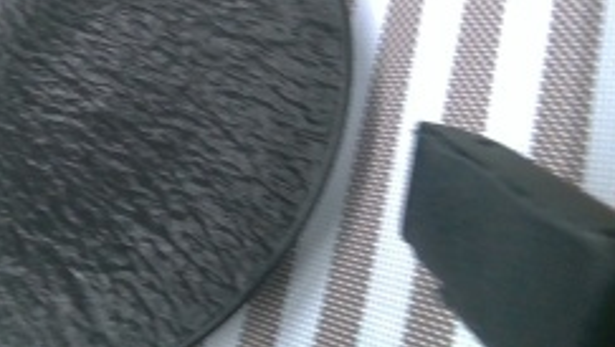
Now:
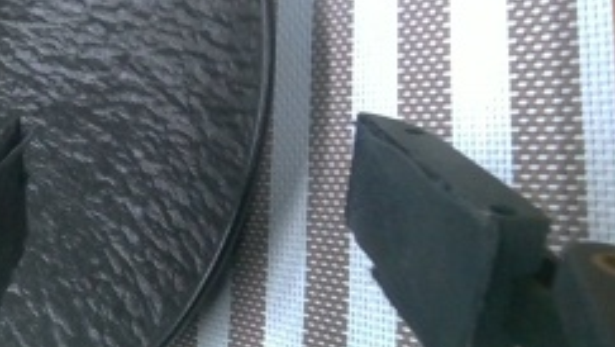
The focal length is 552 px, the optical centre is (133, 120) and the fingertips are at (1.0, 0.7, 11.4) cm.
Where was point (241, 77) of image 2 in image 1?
[309, 131]
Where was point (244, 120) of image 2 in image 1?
[306, 167]
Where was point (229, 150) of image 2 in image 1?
[284, 188]
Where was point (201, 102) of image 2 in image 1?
[261, 144]
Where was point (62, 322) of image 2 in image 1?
[71, 311]
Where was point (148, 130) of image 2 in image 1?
[196, 156]
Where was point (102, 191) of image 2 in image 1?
[136, 200]
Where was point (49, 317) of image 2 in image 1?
[57, 305]
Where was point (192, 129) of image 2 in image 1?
[246, 164]
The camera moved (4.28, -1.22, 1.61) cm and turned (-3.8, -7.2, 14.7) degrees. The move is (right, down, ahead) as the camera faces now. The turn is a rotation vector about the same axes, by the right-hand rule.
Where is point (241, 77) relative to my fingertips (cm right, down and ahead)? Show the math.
In image 1: (309, 131)
Lens distortion: small
Without the rotation = (309, 131) rotated by (3.8, 7.2, -14.7) degrees = (381, 38)
Shift in x = 381 - 241 = 140 px
Pixels from centre = 381 - 133 = 248 px
Depth = (focal length * move right - pixels from centre * move ahead) / shift = (552 * 4.28 - 248 * 1.61) / 140 = (2362.56 - 399.28) / 140 = 1963.28 / 140 = 14.0 cm
Right of the camera = (x - centre x) * depth / focal length = (241 - 133) * 14.0 / 552 = 2.7 cm
Down from the camera = (y - centre y) * depth / focal length = (77 - 120) * 14.0 / 552 = -1.1 cm
From the fingertips = (right, down, depth) - fingertips = (2.7, -1.1, 14.0) - (1.0, 0.7, 11.4) = (1.7, -1.8, 2.6) cm
Would the fingertips close on that exact spot? no
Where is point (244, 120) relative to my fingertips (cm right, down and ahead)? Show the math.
In image 1: (306, 167)
Lens distortion: small
Without the rotation = (306, 167) rotated by (3.8, 7.2, -14.7) degrees = (387, 75)
Shift in x = 387 - 244 = 143 px
Pixels from centre = 387 - 133 = 254 px
Depth = (focal length * move right - pixels from centre * move ahead) / shift = (552 * 4.28 - 254 * 1.61) / 143 = (2362.56 - 408.94) / 143 = 1953.62 / 143 = 13.7 cm
Right of the camera = (x - centre x) * depth / focal length = (244 - 133) * 13.7 / 552 = 2.8 cm
Down from the camera = (y - centre y) * depth / focal length = (120 - 120) * 13.7 / 552 = 0.0 cm
From the fingertips = (right, down, depth) - fingertips = (2.8, 0.0, 13.7) - (1.0, 0.7, 11.4) = (1.8, -0.7, 2.3) cm
Would the fingertips close on that exact spot? no
